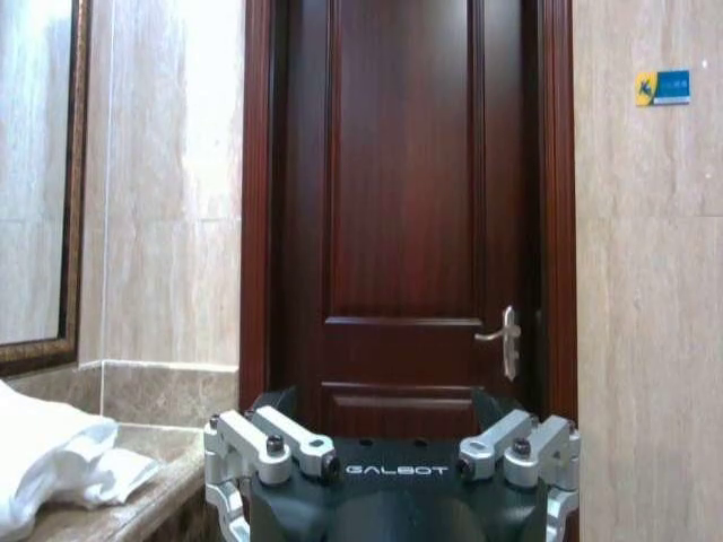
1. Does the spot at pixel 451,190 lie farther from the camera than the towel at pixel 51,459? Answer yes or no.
yes
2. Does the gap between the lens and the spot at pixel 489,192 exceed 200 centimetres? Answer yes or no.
no
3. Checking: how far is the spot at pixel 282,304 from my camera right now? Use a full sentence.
Measured from the camera, the spot at pixel 282,304 is 98.6 centimetres away.
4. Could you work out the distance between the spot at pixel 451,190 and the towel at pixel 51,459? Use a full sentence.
The 3D distance between the spot at pixel 451,190 and the towel at pixel 51,459 comes to 88.4 centimetres.
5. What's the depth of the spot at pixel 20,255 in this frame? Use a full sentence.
The estimated depth of the spot at pixel 20,255 from the camera is 93.8 centimetres.
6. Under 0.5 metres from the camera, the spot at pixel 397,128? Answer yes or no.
no
